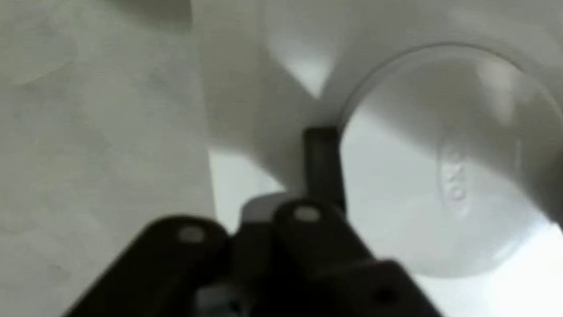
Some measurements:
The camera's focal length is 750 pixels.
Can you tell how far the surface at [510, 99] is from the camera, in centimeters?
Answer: 15.3 centimetres.
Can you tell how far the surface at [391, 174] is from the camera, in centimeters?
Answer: 16.0 centimetres.
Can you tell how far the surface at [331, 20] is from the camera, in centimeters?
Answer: 15.9 centimetres.
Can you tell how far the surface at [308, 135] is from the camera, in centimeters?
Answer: 15.3 centimetres.
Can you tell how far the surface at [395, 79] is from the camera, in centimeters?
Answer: 15.4 centimetres.
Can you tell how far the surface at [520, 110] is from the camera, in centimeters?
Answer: 15.4 centimetres.
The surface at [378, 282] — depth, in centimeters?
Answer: 9.9 centimetres.
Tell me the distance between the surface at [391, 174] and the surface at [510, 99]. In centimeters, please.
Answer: 2.9 centimetres.
